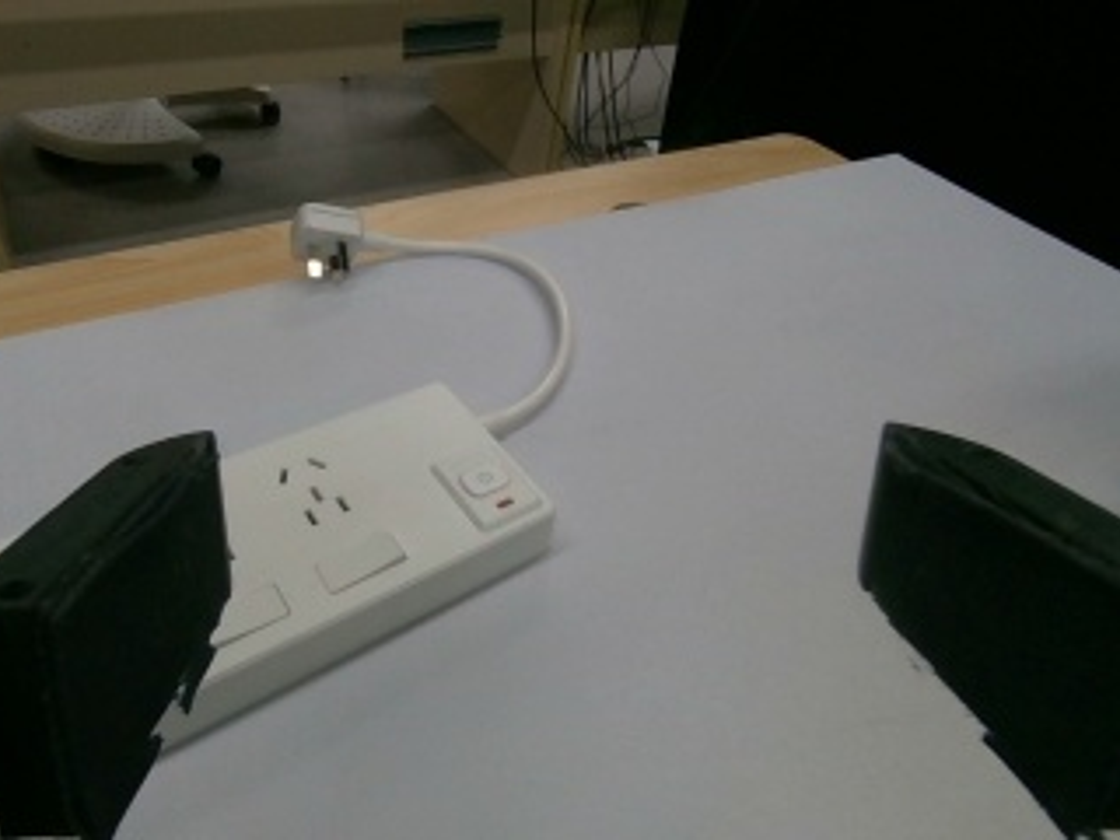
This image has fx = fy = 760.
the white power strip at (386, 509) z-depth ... 28.2 centimeters
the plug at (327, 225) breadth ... 3.8 centimeters
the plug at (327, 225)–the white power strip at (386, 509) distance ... 19.3 centimeters
